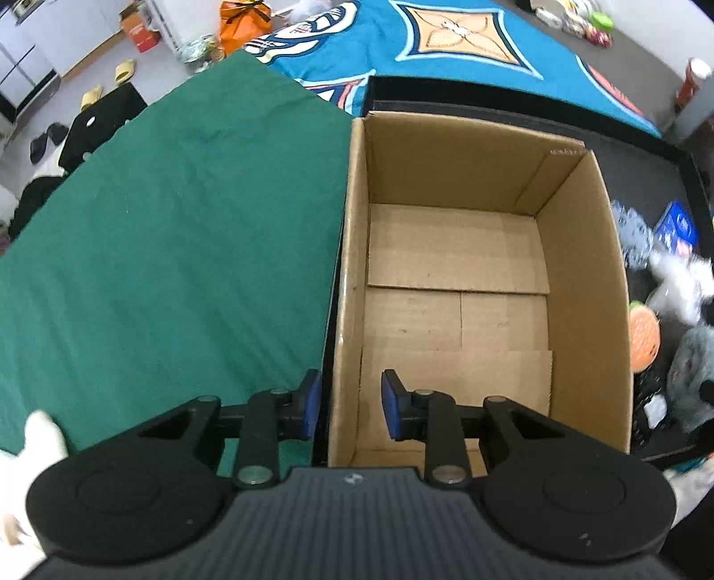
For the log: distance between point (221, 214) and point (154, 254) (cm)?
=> 7.7
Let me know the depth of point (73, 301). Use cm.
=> 27.2
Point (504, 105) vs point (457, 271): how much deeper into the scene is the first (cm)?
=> 3.8
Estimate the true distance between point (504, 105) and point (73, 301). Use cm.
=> 49.9
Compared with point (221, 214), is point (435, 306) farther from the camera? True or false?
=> False
